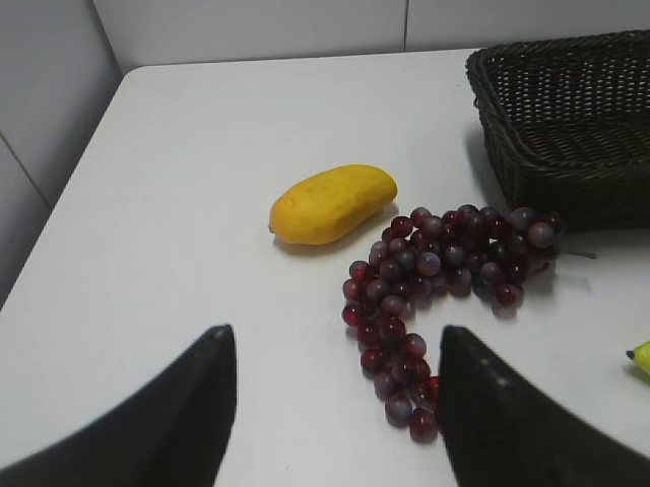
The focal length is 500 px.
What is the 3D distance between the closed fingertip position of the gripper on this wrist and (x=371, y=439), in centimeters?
23.9

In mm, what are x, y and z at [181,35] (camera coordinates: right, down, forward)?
(-202, -269, 706)

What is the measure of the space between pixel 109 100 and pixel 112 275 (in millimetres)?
392

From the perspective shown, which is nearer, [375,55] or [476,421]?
[476,421]

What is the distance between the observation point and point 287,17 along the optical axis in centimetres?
69.3

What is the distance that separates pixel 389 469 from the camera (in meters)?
0.319

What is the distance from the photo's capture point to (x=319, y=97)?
0.622 m

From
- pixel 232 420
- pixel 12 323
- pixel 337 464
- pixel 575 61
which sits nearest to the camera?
pixel 232 420

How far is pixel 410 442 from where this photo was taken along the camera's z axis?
12.98 inches

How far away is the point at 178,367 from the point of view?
9.6 cm

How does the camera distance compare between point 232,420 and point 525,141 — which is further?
point 525,141

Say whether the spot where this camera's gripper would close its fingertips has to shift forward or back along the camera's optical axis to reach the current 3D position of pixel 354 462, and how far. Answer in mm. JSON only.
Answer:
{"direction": "forward", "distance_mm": 203}

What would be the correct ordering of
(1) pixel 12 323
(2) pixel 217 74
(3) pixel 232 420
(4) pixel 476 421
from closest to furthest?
(4) pixel 476 421
(3) pixel 232 420
(1) pixel 12 323
(2) pixel 217 74

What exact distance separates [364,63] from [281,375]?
0.463m

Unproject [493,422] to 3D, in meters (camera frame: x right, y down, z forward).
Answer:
(0.029, 0.033, 0.086)

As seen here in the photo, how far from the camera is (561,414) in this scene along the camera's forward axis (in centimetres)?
8.0

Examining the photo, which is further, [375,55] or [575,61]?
[375,55]

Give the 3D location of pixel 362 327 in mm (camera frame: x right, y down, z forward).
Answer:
(27, 74, 370)

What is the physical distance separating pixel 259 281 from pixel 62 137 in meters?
0.350

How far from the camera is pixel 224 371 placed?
0.359 ft

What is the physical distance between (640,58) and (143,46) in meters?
0.621

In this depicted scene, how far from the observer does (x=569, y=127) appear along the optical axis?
20.91 inches

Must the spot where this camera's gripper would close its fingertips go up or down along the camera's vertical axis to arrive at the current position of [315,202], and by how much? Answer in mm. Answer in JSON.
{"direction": "up", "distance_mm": 56}

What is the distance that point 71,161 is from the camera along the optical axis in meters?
0.622

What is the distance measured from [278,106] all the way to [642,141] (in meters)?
0.397

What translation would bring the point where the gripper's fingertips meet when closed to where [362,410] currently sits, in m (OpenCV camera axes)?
(0.023, 0.091, 0.226)

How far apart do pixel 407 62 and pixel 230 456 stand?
53.5 cm
